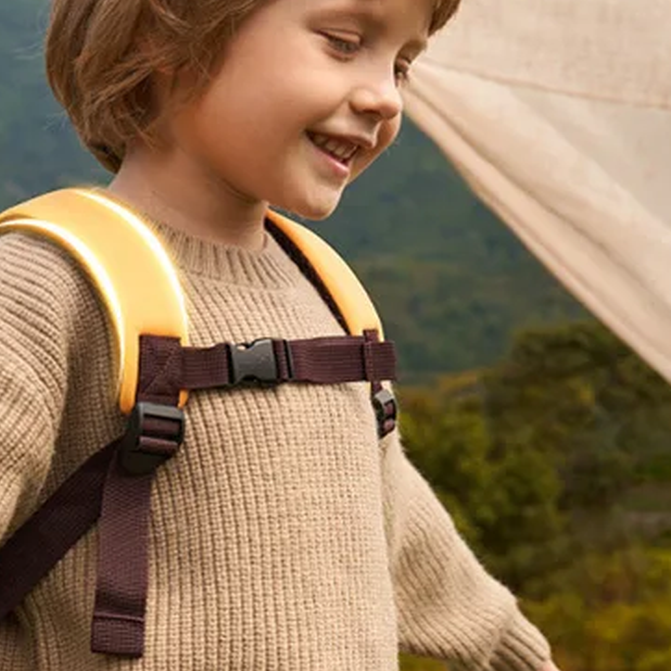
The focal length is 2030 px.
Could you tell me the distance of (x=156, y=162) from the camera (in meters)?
1.79

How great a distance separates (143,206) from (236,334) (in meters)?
0.16

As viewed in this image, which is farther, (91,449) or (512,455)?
(512,455)

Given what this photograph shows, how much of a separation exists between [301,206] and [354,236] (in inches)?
2451

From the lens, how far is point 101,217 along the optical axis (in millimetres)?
1632

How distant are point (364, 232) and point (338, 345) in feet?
202

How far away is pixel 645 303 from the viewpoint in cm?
281

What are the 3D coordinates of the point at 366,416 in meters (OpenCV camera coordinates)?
(0.03, 0.07, 1.82)

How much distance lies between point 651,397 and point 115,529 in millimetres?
14214

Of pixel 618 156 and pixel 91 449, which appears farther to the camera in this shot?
pixel 618 156

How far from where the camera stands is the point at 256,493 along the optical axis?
5.42 feet

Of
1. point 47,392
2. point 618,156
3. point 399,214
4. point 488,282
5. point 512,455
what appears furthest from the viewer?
point 399,214

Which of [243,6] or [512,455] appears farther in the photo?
[512,455]

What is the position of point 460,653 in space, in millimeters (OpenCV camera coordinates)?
(131, 335, 2154)

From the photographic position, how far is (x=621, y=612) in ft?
35.5

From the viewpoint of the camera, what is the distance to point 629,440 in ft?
51.1

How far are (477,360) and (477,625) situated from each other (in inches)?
1355

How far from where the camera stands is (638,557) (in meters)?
13.1

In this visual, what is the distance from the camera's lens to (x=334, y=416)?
175 cm

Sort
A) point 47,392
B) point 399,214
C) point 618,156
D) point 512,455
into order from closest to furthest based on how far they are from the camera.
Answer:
point 47,392 < point 618,156 < point 512,455 < point 399,214

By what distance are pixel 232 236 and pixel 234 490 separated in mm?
277

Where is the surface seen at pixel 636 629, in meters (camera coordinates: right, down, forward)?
(1.53, 1.50, 10.51)

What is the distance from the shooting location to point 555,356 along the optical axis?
1602 cm
